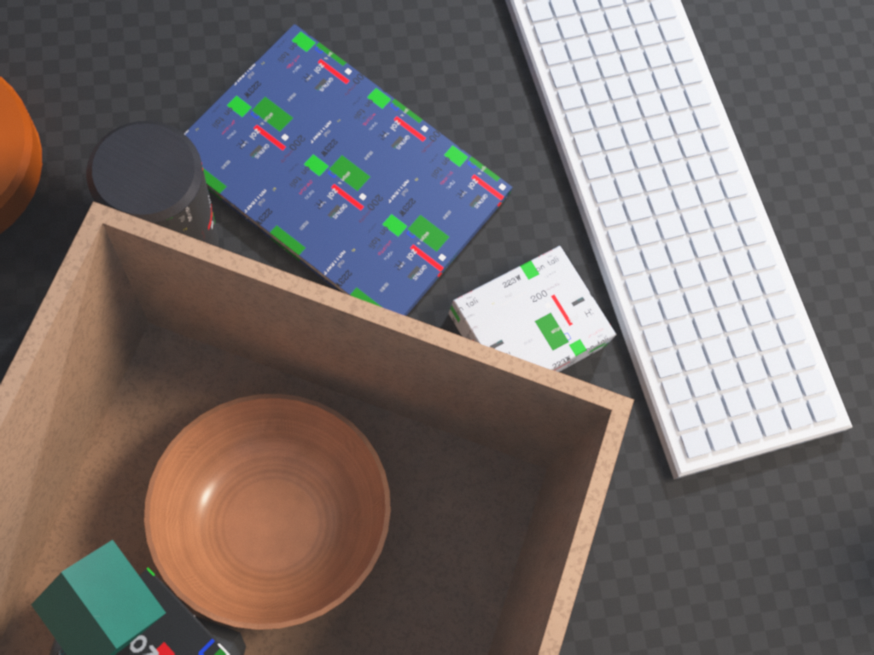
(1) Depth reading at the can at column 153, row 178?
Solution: 62.4cm
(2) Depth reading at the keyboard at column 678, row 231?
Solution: 76.7cm
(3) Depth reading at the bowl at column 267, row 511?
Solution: 68.3cm
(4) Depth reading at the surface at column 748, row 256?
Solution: 77.1cm
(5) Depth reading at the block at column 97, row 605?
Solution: 52.3cm
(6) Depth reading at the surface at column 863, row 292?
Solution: 78.7cm
